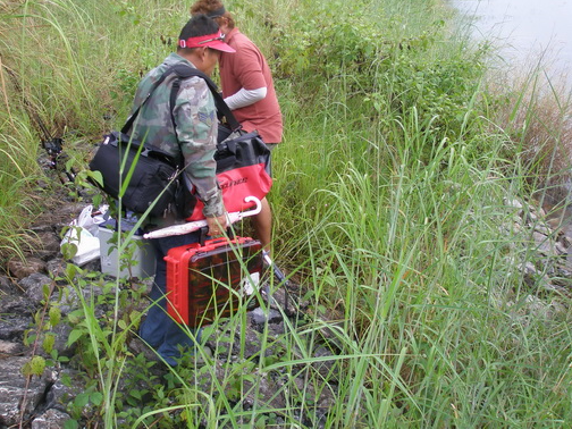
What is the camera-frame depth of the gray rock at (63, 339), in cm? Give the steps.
Opposite edges: (63, 321), (65, 356)
Physical size across the view ≈ 16.9 cm
Size in pixels = √((65 - 63)² + (356 - 321)²) = 35 px
Focal length ≈ 580 px
Distance = focal length × physical size / size in pixels = 580 × 16.9 / 35 = 280.1 cm
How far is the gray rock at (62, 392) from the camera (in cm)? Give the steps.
Opposite edges: (74, 370), (55, 409)
Physical size across the view ≈ 18.1 cm
Size in pixels = √((74 - 55)² + (409 - 370)²) = 43 px
Distance = focal length × physical size / size in pixels = 580 × 18.1 / 43 = 244.1 cm
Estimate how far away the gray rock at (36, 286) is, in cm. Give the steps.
Opposite edges: (24, 295), (49, 277)
Physical size across the view ≈ 16.6 cm
Size in pixels = √((49 - 24)² + (295 - 277)²) = 31 px
Distance = focal length × physical size / size in pixels = 580 × 16.6 / 31 = 310.6 cm
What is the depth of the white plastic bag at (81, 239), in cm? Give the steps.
Opposite edges: (90, 204), (80, 266)
Physical size across the view ≈ 39.4 cm
Size in pixels = √((90 - 80)² + (266 - 204)²) = 63 px
Distance = focal length × physical size / size in pixels = 580 × 39.4 / 63 = 362.7 cm
